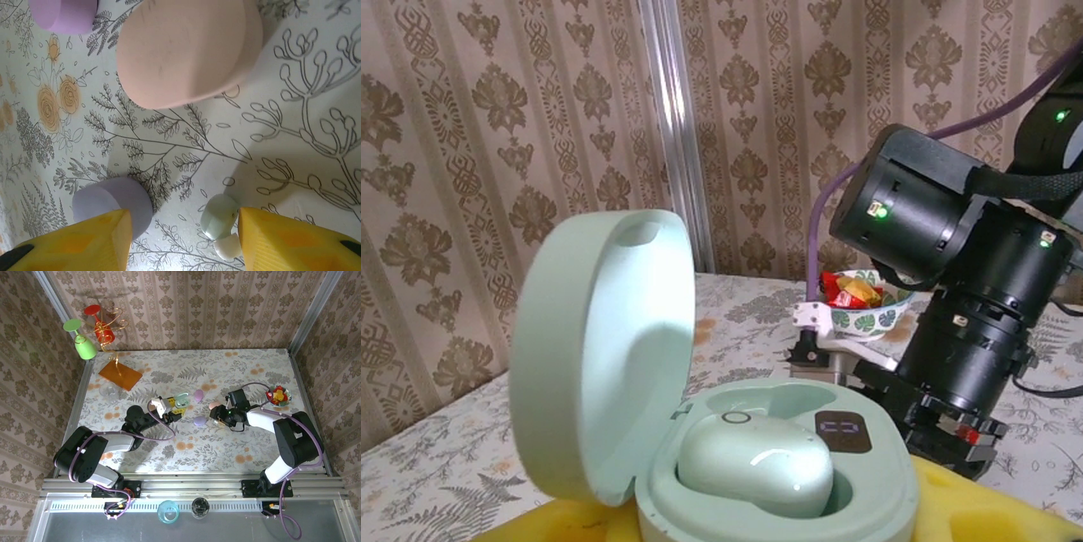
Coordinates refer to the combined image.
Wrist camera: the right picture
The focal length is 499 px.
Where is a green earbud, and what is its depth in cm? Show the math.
Location: (755, 467)
Opposite edges: (683, 439), (832, 483)
Apparent size = √((832 − 683)² + (483 − 439)²) = 155 px
True size ≈ 2.1 cm
Depth = focal length × true size ÷ apparent size = 499 × 2.1 ÷ 155 = 6.8 cm
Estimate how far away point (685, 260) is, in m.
0.10
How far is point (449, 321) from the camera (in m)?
0.53
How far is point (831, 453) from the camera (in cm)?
7.1
